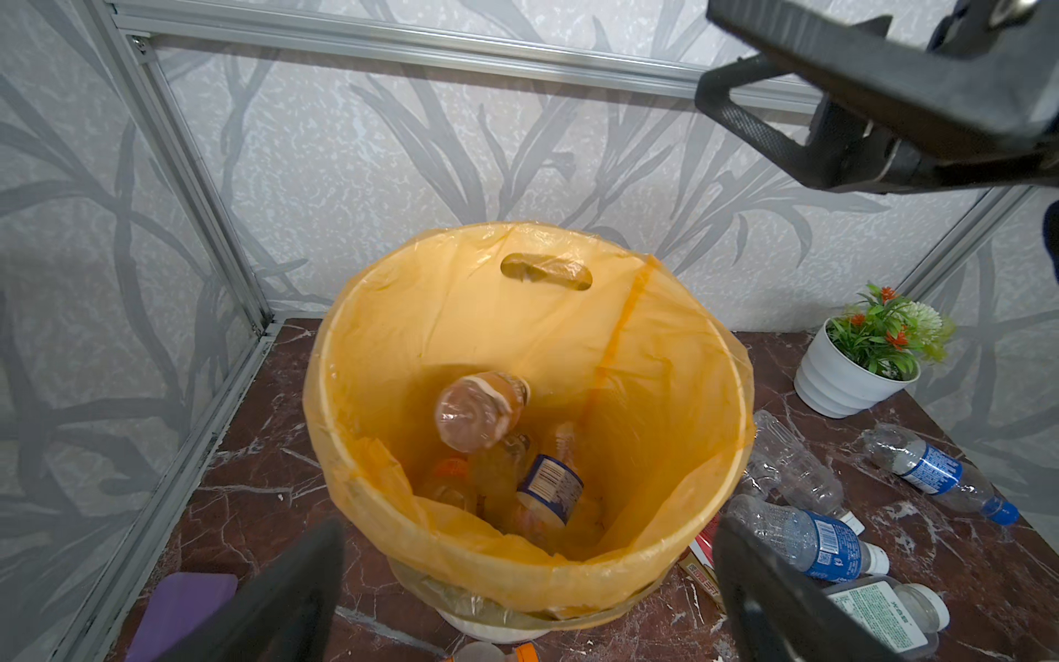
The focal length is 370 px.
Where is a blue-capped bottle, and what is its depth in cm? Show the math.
Position in the image: (957, 486)
Edge pixels: (929, 494), (951, 457)
Span in the image = √((951 − 929)² + (494 − 457)²) = 43 px
Physical span ≈ 5.6 cm
Depth = focal length × physical span / span in the image = 370 × 5.6 / 43 = 48.2 cm
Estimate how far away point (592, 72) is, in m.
0.43
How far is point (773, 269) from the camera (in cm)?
68.4
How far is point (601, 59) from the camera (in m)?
0.42
